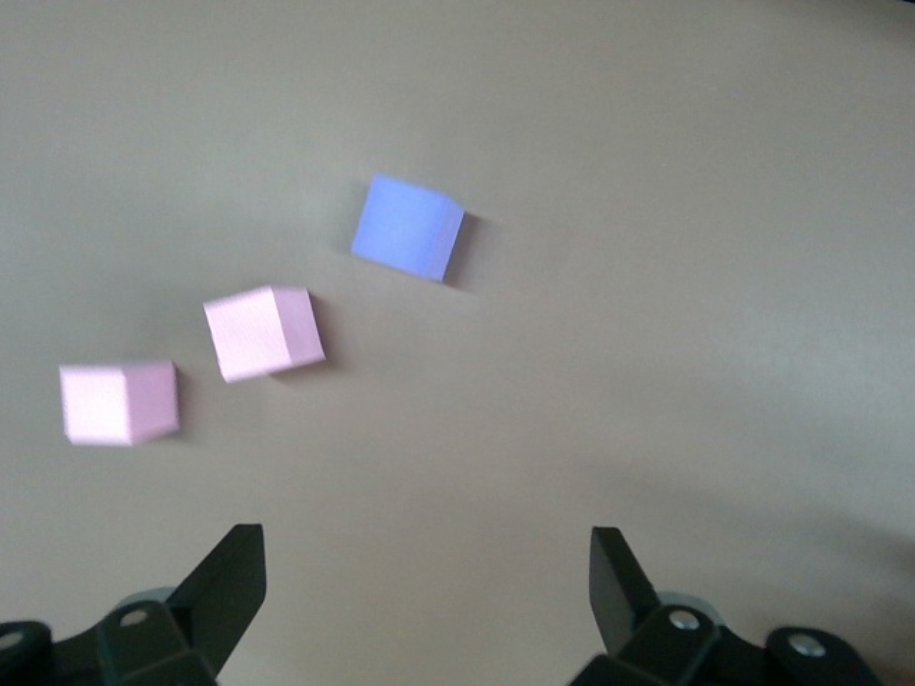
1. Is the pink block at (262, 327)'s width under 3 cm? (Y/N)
N
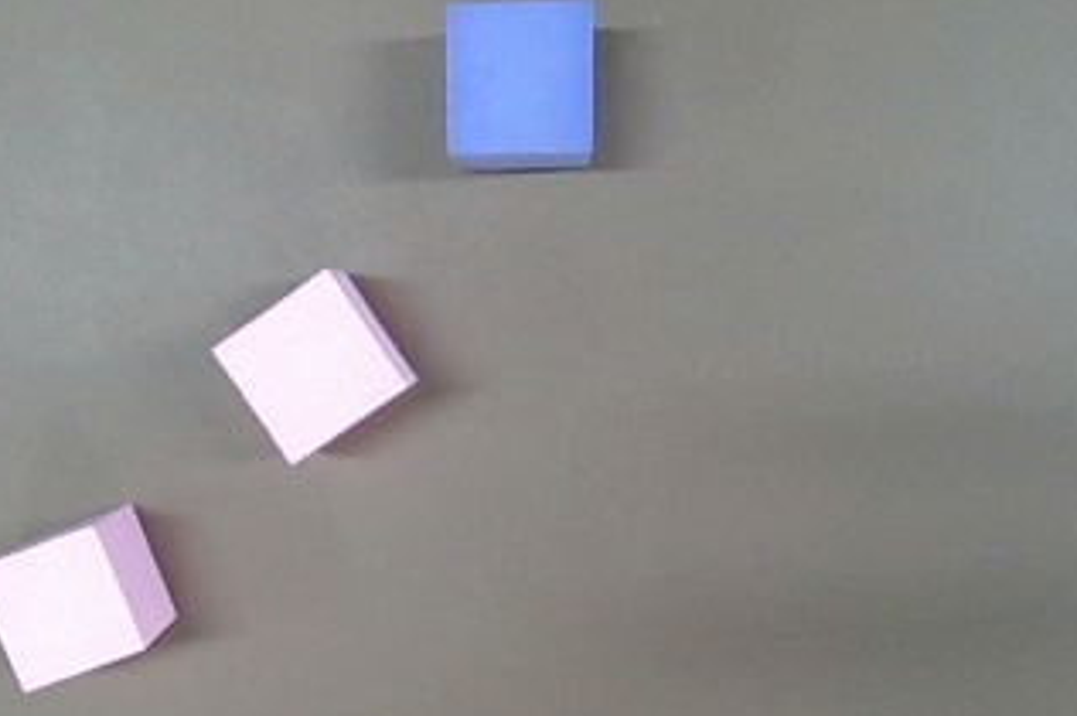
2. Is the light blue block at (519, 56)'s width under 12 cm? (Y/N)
Y
